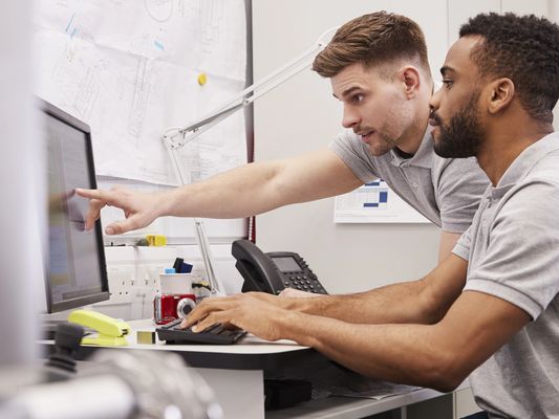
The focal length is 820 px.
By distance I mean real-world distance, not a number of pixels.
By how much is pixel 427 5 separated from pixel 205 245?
0.90 metres

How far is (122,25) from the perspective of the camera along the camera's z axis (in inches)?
83.8

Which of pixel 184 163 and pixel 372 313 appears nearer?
pixel 372 313

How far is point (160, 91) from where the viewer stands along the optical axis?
2.28 meters

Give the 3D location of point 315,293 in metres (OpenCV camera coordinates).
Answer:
(0.08, 0.20, 1.94)

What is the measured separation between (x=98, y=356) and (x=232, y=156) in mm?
2203

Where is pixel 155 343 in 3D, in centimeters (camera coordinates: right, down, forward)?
(-22, 24, 146)

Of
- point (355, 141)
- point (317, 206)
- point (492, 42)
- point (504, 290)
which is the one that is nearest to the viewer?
point (504, 290)

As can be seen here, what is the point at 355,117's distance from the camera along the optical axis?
6.18 feet

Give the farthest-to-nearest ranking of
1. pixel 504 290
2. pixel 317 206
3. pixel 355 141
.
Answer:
pixel 317 206 > pixel 355 141 > pixel 504 290

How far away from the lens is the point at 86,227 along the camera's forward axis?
5.31ft

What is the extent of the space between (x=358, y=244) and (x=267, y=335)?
997mm

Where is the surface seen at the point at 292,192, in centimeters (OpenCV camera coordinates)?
(3, -4, 210)

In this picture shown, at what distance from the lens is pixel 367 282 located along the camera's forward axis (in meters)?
2.34

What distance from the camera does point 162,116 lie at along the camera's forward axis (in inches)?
89.8

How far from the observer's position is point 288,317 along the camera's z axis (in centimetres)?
140

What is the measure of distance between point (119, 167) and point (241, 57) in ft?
2.34

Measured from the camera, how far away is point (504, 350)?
140 cm

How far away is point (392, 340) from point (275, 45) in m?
1.48

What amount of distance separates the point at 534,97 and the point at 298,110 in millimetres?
1146

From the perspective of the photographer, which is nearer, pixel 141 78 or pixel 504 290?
pixel 504 290

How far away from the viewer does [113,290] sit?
6.44 ft

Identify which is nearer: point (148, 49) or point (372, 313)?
point (372, 313)
